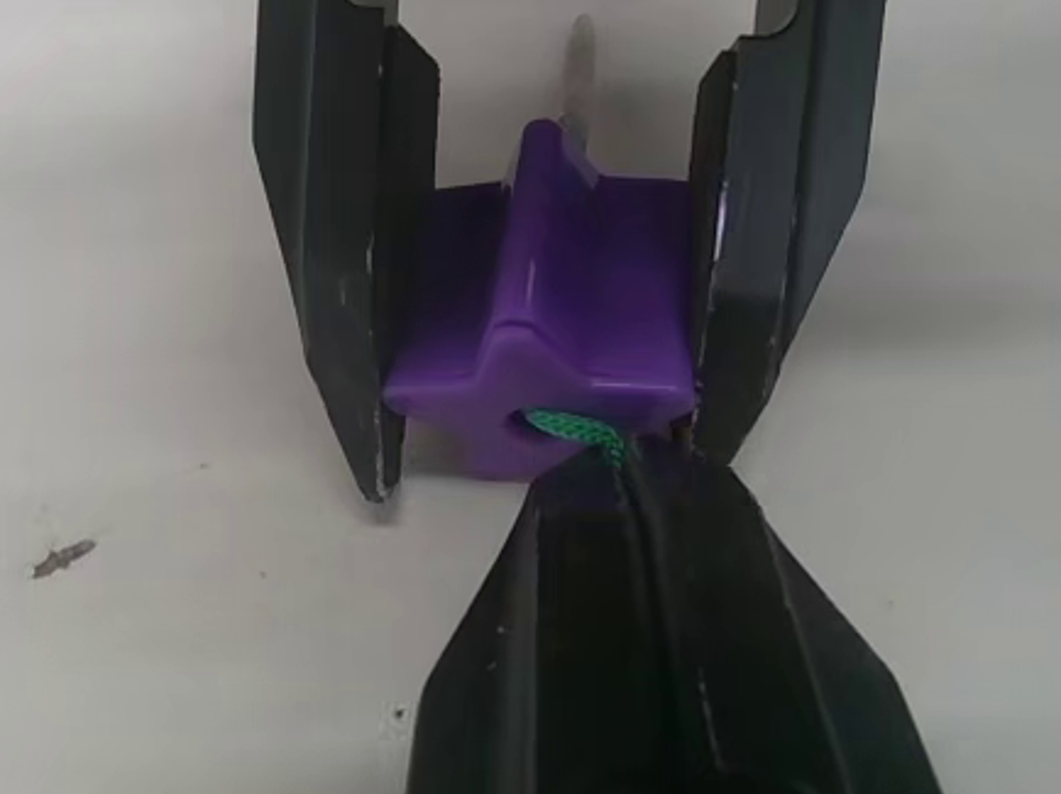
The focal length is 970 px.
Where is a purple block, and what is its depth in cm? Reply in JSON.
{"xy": [548, 304], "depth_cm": 9.3}
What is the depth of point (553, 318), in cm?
9.3
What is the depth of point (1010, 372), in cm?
11.1
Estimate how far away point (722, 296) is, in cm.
9.3
